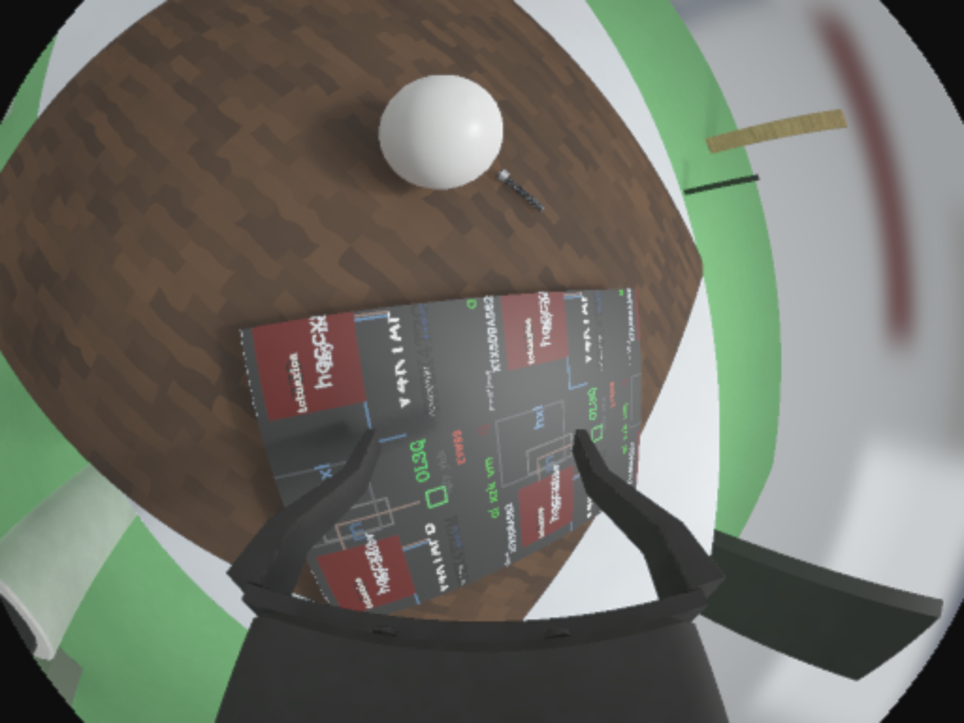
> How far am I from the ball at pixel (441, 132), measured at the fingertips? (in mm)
121
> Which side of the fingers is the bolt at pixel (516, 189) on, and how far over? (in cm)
2.3 right
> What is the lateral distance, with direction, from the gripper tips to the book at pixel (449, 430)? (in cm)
1.3 left
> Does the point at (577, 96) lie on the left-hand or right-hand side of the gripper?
right
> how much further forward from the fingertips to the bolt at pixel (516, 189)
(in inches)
4.0
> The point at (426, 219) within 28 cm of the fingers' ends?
Yes
